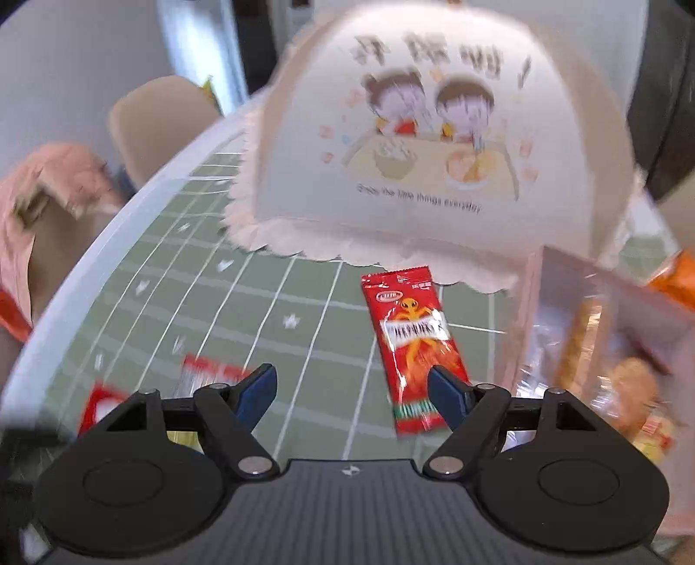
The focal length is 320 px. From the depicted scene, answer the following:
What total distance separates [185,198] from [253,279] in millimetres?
219

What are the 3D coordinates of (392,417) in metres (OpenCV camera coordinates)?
(0.029, 0.090, 0.221)

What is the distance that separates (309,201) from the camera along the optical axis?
326 mm

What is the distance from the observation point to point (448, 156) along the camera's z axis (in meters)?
0.271

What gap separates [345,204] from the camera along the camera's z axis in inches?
12.38

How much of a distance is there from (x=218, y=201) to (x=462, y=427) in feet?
1.363

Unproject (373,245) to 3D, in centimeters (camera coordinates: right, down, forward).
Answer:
(2.1, -4.6, 31.6)

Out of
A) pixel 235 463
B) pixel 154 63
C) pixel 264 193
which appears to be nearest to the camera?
pixel 235 463

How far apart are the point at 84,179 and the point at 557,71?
114.1 centimetres

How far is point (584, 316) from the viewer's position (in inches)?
7.85

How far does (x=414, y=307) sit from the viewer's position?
26.5 centimetres

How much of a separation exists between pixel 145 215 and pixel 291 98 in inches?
11.10

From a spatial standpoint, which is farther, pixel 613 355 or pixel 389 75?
pixel 389 75

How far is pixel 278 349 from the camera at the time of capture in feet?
0.853

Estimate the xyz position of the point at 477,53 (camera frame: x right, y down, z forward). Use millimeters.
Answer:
(122, -232, 234)

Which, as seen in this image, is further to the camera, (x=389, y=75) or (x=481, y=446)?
(x=389, y=75)

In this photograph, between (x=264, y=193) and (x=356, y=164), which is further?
(x=264, y=193)

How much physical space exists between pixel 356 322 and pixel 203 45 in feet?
9.526

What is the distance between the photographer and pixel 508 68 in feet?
0.750

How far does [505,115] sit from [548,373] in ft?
0.757

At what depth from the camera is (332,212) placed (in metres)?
0.322

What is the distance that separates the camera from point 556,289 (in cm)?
23.5

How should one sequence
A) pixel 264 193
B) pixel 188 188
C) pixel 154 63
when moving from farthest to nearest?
1. pixel 154 63
2. pixel 188 188
3. pixel 264 193
